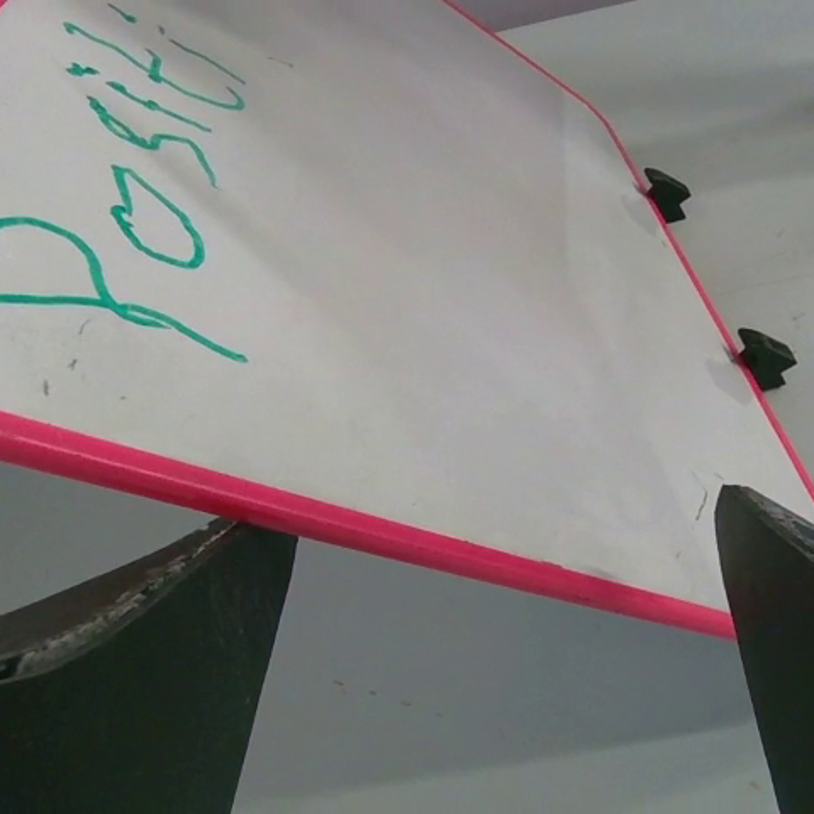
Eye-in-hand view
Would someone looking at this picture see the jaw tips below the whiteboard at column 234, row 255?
yes
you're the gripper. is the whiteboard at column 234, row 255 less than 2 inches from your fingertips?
no
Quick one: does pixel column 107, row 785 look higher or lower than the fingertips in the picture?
lower
